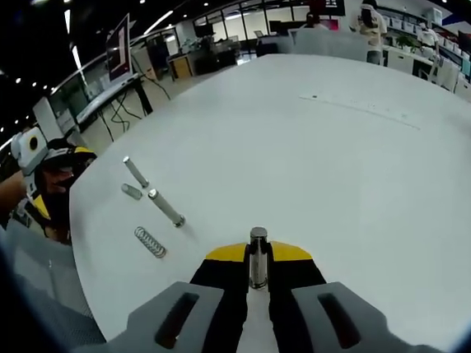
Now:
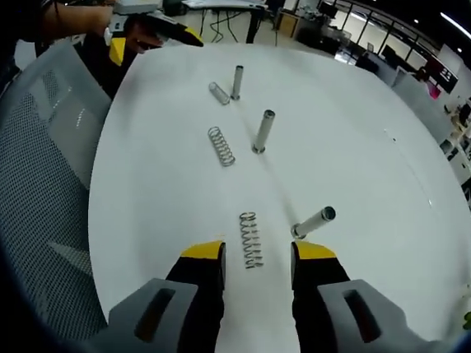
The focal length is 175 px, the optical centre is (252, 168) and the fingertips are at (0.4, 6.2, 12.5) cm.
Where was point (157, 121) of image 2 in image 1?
[104, 246]
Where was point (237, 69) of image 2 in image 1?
[126, 164]
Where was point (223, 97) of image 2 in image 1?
[136, 193]
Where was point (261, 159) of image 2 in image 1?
[184, 230]
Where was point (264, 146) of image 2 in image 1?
[182, 216]
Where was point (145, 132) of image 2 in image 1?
[101, 260]
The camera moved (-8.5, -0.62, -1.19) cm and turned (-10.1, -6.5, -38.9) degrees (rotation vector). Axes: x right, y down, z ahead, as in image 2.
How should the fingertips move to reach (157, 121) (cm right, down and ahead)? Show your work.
Same point in image 1: (104, 246)
Lens distortion: too large to triangulate
Depth: about 21.2 cm
Right of the camera: about -13.2 cm
Down from the camera: about -6.6 cm
Offset = (right, down, depth) - fingertips = (-13.2, -6.6, 21.2) - (0.4, 6.2, 12.5) = (-13.6, -12.8, 8.7) cm
Between the fingers? no
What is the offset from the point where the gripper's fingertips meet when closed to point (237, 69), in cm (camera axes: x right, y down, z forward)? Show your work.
Same point in image 1: (126, 164)
Lens distortion: too large to triangulate
Depth: about 22.5 cm
Right of the camera: about -2.2 cm
Down from the camera: about -14.4 cm
Offset = (right, down, depth) - fingertips = (-2.2, -14.4, 22.5) - (0.4, 6.2, 12.5) = (-2.6, -20.6, 10.0) cm
Between the fingers? no
